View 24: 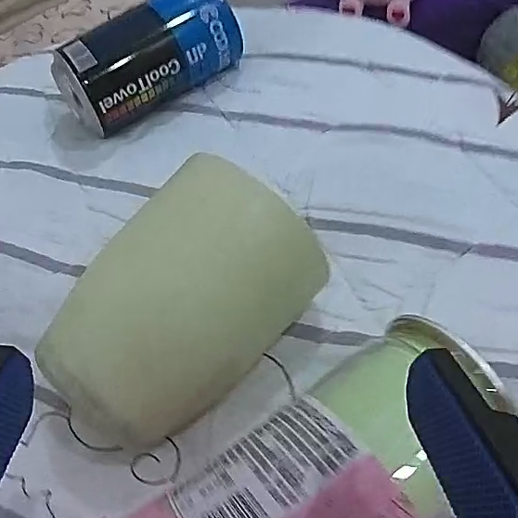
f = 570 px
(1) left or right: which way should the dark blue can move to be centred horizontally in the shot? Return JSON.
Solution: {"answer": "right"}
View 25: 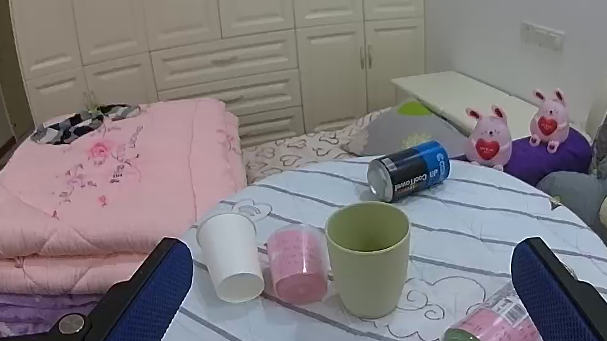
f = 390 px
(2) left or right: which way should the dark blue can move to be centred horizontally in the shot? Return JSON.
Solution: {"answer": "left"}
